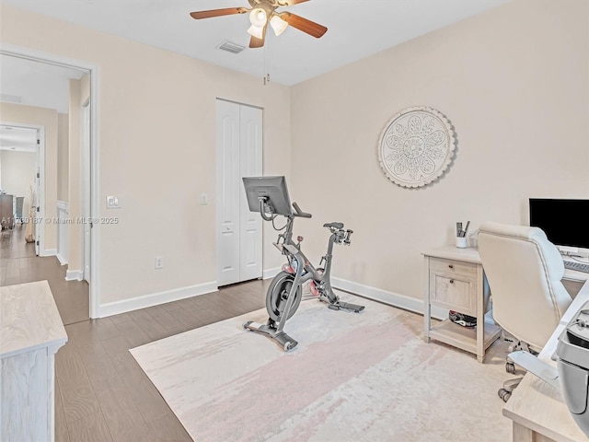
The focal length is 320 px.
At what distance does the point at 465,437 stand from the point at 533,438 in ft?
4.07

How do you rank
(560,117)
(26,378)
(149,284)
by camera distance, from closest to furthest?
(26,378) < (560,117) < (149,284)

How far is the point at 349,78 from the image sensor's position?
3809 mm

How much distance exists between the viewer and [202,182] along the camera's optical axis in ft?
12.5

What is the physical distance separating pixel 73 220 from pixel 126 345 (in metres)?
2.67

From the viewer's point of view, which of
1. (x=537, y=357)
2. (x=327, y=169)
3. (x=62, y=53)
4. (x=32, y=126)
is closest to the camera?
(x=537, y=357)

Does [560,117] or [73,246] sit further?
[73,246]

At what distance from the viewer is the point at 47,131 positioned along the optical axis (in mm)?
5633

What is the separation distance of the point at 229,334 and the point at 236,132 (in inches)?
101

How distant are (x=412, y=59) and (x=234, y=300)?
3157 millimetres

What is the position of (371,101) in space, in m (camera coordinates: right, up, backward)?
(0.86, 1.33, -3.58)

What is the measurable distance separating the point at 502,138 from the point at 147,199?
3393mm

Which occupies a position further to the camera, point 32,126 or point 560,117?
point 32,126

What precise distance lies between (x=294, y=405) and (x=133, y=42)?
11.7ft

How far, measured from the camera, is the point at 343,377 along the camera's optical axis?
2.13 m

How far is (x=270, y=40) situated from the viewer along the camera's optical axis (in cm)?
324

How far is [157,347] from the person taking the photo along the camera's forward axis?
2531mm

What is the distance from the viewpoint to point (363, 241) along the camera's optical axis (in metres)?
3.75

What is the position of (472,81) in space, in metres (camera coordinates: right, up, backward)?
(1.54, 1.21, -2.79)

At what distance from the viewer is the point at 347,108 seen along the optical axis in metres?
3.85

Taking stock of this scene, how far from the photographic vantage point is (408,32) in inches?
120

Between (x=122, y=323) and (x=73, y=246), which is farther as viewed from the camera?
(x=73, y=246)

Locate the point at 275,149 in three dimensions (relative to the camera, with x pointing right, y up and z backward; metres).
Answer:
(-0.27, 1.01, -4.56)
